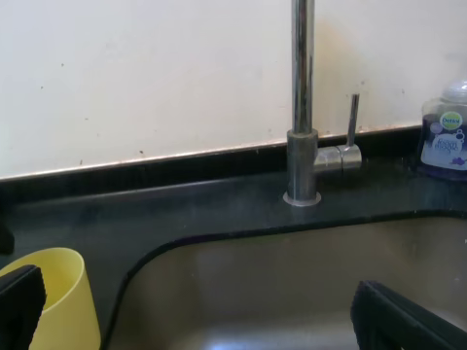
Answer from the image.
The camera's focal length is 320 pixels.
Query: Tell me how to nudge the arm so it's aiming right at the yellow cup at pixel (68, 330). Use mm. Number only. Count right and down as positive.
Result: [-93, 125]
Query: Forward distance along the gripper's axis, fingertips to the faucet at pixel (312, 160), in mm? Number only.
Result: 291
Query: How far is the yellow cup at pixel (68, 330) beyond where the jaws currently end, along the gripper axis, in mm? Number only.
Result: 75
Query: How far is the faucet at pixel (312, 160) displaced sideways from the gripper fingers, in mm? Number only. Count right as positive.
Result: 137
